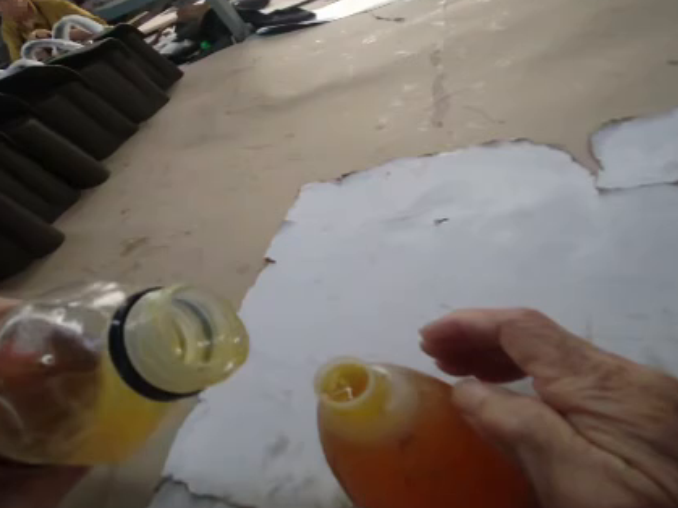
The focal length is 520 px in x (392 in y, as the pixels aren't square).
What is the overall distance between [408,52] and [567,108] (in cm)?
26.6

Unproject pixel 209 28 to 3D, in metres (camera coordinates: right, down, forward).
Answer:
(-0.249, -0.591, 0.906)

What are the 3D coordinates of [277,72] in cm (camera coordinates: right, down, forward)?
(-8.4, -35.0, 69.9)

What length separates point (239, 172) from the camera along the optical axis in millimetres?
534

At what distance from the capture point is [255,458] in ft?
0.94

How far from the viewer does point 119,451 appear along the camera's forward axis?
316 mm

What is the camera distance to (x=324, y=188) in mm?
448

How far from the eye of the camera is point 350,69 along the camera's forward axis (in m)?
0.62

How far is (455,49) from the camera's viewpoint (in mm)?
548

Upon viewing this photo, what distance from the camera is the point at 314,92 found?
0.61 meters

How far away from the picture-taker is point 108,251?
0.51 metres

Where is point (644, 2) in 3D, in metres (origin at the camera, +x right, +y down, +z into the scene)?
(0.279, -0.305, 0.470)

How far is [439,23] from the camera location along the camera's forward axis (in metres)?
0.62
